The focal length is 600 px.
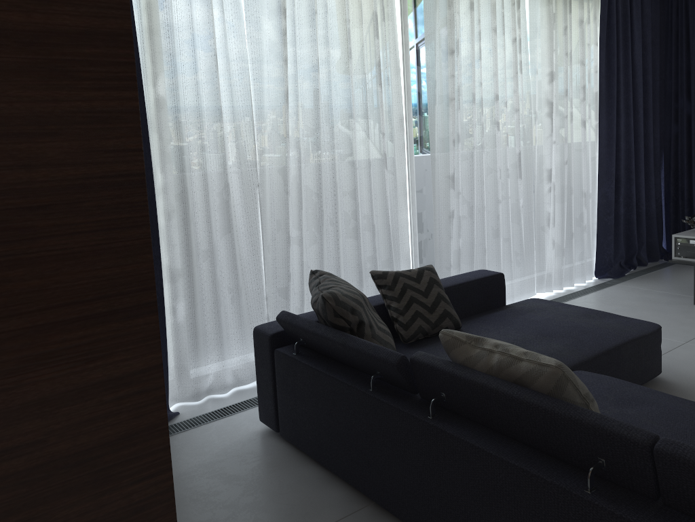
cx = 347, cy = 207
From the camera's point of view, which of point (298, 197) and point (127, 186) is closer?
point (127, 186)

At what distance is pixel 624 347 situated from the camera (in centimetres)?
289

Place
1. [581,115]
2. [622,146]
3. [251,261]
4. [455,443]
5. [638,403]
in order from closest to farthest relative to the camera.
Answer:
1. [455,443]
2. [638,403]
3. [251,261]
4. [581,115]
5. [622,146]

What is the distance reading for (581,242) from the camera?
515cm

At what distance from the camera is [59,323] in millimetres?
1186

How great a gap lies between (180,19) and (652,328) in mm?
2903

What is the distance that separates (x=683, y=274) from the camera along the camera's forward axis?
5.37 m

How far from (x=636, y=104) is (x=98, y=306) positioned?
5464 mm

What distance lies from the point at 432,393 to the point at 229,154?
5.93 feet

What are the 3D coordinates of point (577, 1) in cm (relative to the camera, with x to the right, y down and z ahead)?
(190, -169, 494)

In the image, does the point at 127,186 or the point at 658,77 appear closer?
the point at 127,186

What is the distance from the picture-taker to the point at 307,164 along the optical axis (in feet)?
11.7

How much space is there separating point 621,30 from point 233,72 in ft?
12.4

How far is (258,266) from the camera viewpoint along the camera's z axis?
3369 mm

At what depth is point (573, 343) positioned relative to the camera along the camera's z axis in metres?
2.86

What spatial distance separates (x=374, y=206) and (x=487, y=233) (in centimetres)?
108

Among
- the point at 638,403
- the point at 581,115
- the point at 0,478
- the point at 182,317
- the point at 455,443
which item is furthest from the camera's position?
the point at 581,115

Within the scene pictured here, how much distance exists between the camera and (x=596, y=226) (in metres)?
5.33

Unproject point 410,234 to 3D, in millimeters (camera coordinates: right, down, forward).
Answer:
(435, 190, 4157)

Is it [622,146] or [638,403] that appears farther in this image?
[622,146]

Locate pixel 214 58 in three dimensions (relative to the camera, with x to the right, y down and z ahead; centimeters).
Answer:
(-69, -77, 310)

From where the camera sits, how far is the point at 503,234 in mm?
4580

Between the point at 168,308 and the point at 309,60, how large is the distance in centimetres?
159
